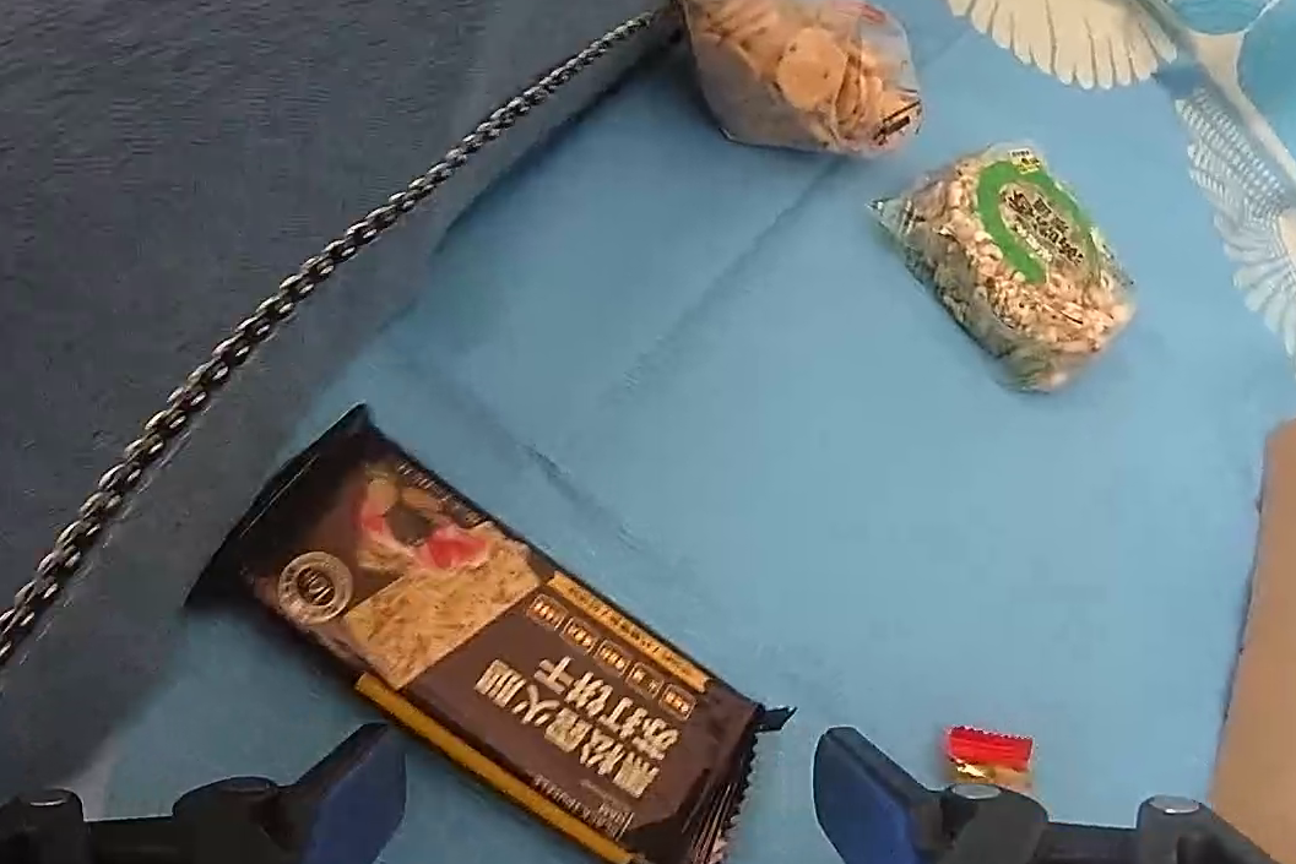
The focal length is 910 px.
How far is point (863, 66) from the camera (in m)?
0.25
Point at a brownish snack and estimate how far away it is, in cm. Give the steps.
Location: (461, 631)
Edges: (275, 481), (731, 826)
Size in the image = √((731 - 275)² + (826 - 481)²) = 572 px
Physical size ≈ 11.6 cm
Depth = focal length × physical size / size in the image = 910 × 11.6 / 572 = 18.5 cm
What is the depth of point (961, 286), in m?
0.27
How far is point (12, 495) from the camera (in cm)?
10.7
